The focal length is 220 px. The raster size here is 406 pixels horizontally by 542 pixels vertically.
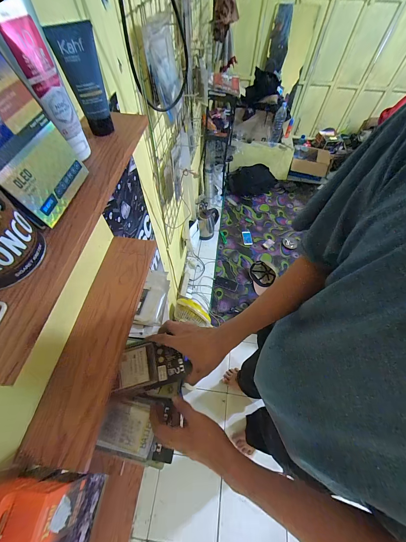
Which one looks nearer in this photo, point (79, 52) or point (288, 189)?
point (79, 52)

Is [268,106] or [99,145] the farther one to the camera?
[268,106]

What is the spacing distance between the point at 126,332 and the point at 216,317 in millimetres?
1078

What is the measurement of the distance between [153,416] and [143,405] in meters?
0.069

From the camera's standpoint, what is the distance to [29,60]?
0.206 metres

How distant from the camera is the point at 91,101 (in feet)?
0.937

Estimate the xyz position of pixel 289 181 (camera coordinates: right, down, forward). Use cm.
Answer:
(87.1, -90.7, 221.6)

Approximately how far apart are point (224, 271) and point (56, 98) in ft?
4.873

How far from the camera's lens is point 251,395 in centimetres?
111.7

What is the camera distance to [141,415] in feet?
1.395

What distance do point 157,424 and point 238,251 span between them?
1.475 m

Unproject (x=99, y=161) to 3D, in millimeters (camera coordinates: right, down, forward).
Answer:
(-136, -144, 288)

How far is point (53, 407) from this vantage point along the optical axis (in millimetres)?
333

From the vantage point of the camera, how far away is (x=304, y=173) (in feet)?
7.199

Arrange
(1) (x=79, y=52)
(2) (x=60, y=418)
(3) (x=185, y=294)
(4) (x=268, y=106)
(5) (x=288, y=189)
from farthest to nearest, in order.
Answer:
(5) (x=288, y=189) > (4) (x=268, y=106) > (3) (x=185, y=294) > (2) (x=60, y=418) > (1) (x=79, y=52)

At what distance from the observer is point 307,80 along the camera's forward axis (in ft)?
6.857

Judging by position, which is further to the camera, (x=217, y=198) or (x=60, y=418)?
(x=217, y=198)

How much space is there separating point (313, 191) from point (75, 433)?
2.501m

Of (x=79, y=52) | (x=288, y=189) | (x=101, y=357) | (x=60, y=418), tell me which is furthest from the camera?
(x=288, y=189)

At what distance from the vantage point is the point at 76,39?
0.248 m

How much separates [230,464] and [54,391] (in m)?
0.286

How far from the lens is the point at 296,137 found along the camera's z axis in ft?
7.609

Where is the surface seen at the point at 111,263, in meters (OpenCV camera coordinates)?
(-0.187, -0.015, 0.449)
